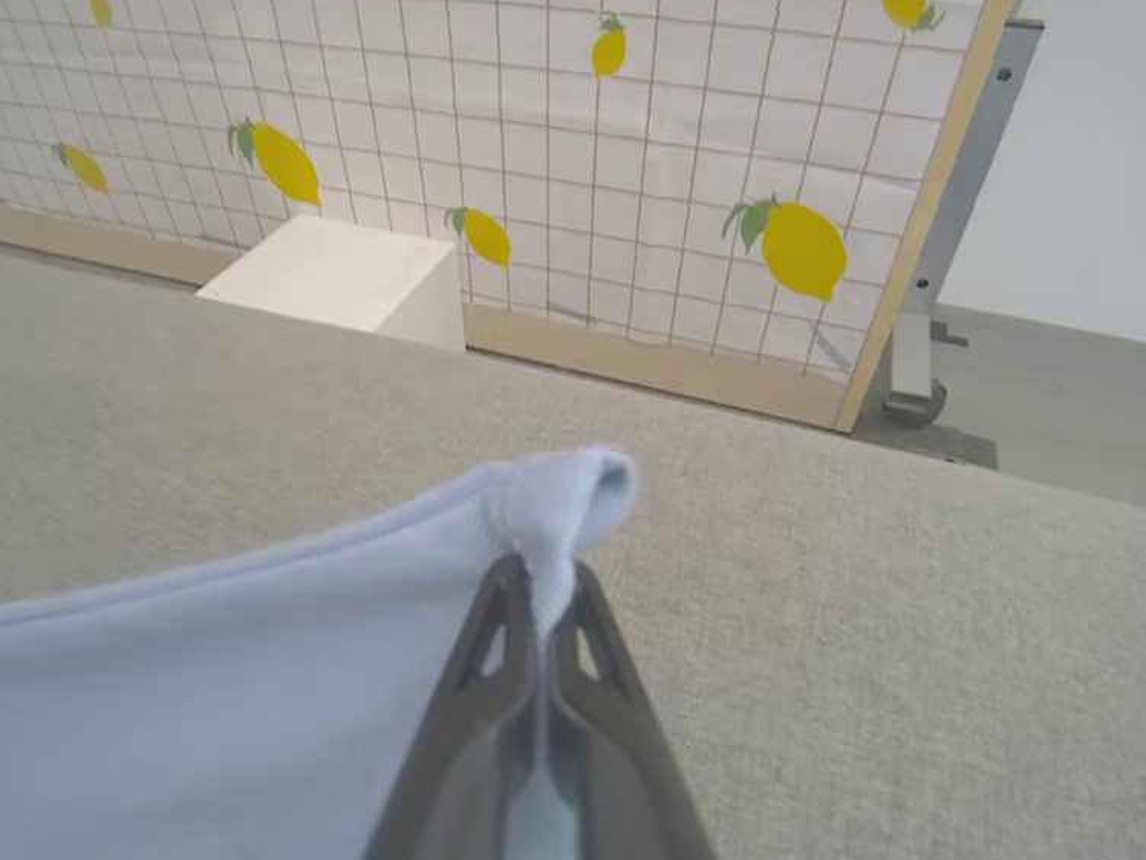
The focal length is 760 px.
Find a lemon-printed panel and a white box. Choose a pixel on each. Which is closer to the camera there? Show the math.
Lemon-printed panel: pixel (606, 147), depth ≈ 71.8 cm
White box: pixel (335, 274), depth ≈ 82.5 cm
Depths: 71.8 < 82.5
Answer: lemon-printed panel
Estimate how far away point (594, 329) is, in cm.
86.8
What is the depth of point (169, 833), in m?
0.161
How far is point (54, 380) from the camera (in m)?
0.334
